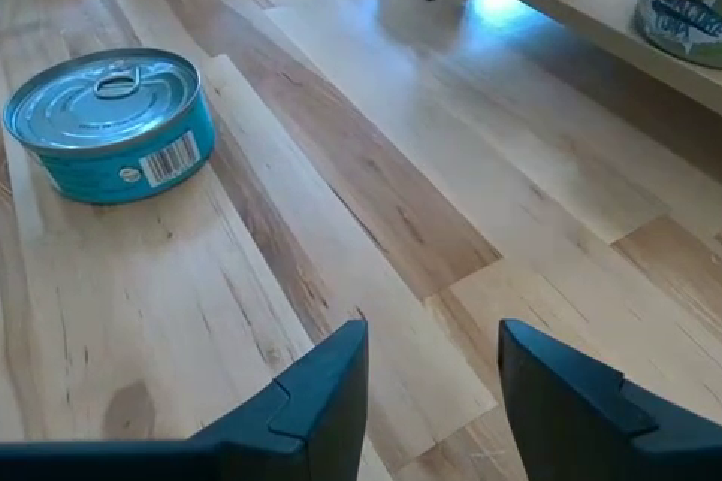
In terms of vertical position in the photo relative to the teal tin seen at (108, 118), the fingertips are further down.
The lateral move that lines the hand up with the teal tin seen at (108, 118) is 5in to the left.
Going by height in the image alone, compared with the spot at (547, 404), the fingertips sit higher.
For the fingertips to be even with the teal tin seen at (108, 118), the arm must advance 5in.
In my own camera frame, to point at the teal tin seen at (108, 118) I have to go up.
